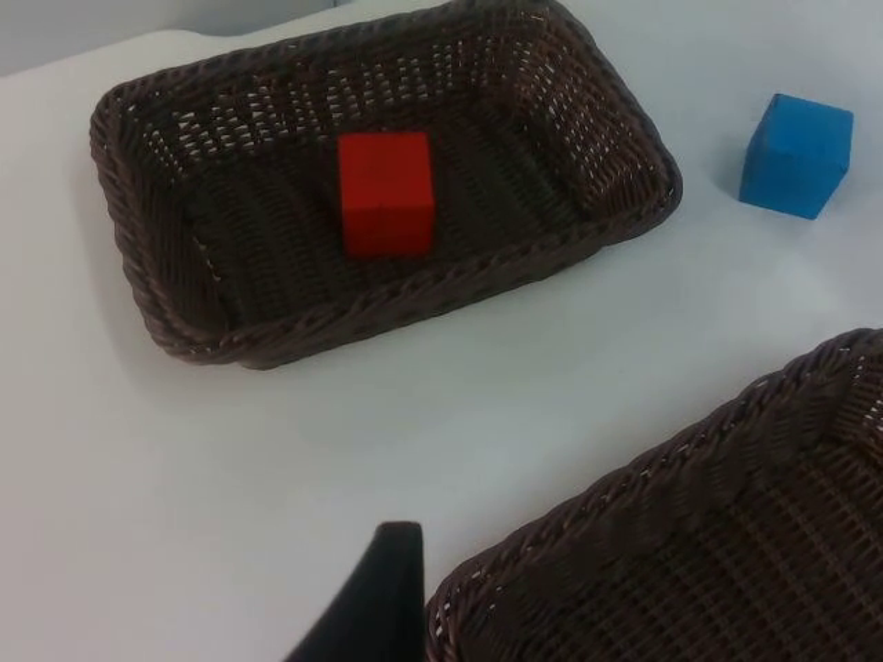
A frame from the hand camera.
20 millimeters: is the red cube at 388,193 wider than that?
yes
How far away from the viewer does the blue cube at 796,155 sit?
That's 503 millimeters.
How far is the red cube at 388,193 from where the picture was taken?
It's 448 millimeters away.
